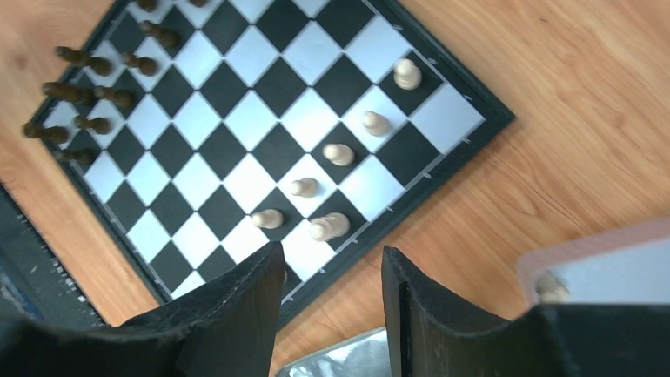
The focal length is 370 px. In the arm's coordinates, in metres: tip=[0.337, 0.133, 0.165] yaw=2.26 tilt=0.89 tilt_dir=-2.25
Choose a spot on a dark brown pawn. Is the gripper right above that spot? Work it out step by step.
Dark brown pawn: at (53, 134)
Where the gripper would land: (381, 229)
Error right in the picture ≈ -0.304 m
Error up in the picture ≈ 0.085 m
Picture right, in the arm's axes = (cos(yaw), sin(yaw)) = (cos(2.26), sin(2.26)) = (-0.636, 0.772)
Picture up, in the arm's axes = (-sin(yaw), cos(yaw)) = (-0.772, -0.636)
Move = error right × picture right + error up × picture up = -0.304 × (-0.636, 0.772) + 0.085 × (-0.772, -0.636) = (0.128, -0.289) m
New position = tip + move = (0.337, 0.133) + (0.128, -0.289) = (0.465, -0.156) m
Distance to move = √(0.128² + (-0.289)²) = 0.316 m
Lined up (within 0.02 m)? 0.316 ≥ 0.02, so no
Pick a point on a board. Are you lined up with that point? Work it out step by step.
Board: at (271, 77)
Where the gripper would land: (381, 229)
Error right in the picture ≈ -0.085 m
Error up in the picture ≈ 0.118 m
Picture right, in the arm's axes = (cos(yaw), sin(yaw)) = (cos(2.26), sin(2.26)) = (-0.636, 0.772)
Picture up, in the arm's axes = (-sin(yaw), cos(yaw)) = (-0.772, -0.636)
Move = error right × picture right + error up × picture up = -0.085 × (-0.636, 0.772) + 0.118 × (-0.772, -0.636) = (-0.037, -0.141) m
New position = tip + move = (0.337, 0.133) + (-0.037, -0.141) = (0.300, -0.008) m
Distance to move = √((-0.037)² + (-0.141)²) = 0.146 m
Lined up (within 0.02 m)? 0.146 ≥ 0.02, so no
